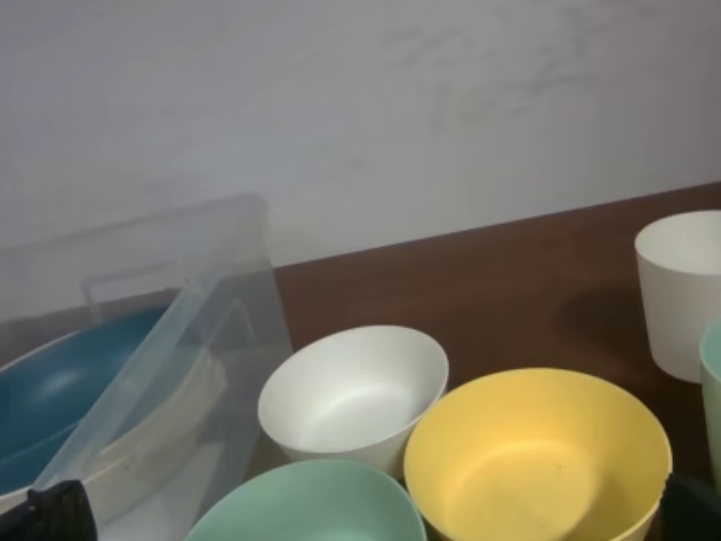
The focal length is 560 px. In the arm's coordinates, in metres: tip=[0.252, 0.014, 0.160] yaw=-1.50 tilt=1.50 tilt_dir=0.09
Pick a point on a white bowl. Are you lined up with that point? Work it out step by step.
White bowl: at (345, 396)
Spot straight below the gripper: below the image
Error right in the image ≈ -0.056 m
Error up in the image ≈ 0.255 m
Image right, in the arm's axes = (cos(yaw), sin(yaw)) = (cos(-1.50), sin(-1.50)) = (0.071, -0.997)
Image up, in the arm's axes = (-sin(yaw), cos(yaw)) = (0.997, 0.071)
Move = error right × image right + error up × image up = -0.056 × (0.071, -0.997) + 0.255 × (0.997, 0.071) = (0.250, 0.074) m
New position = tip + move = (0.252, 0.014) + (0.250, 0.074) = (0.502, 0.088) m
Distance to move = √(0.250² + 0.074²) = 0.261 m
Lined up (within 0.02 m)? 0.261 ≥ 0.02, so no
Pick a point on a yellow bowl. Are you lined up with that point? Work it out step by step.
Yellow bowl: at (538, 451)
Spot straight below the gripper: below the image
Error right in the image ≈ 0.059 m
Error up in the image ≈ 0.173 m
Image right, in the arm's axes = (cos(yaw), sin(yaw)) = (cos(-1.50), sin(-1.50)) = (0.071, -0.997)
Image up, in the arm's axes = (-sin(yaw), cos(yaw)) = (0.997, 0.071)
Move = error right × image right + error up × image up = 0.059 × (0.071, -0.997) + 0.173 × (0.997, 0.071) = (0.177, -0.047) m
New position = tip + move = (0.252, 0.014) + (0.177, -0.047) = (0.429, -0.033) m
Distance to move = √(0.177² + (-0.047)²) = 0.183 m
Lined up (within 0.02 m)? 0.183 ≥ 0.02, so no
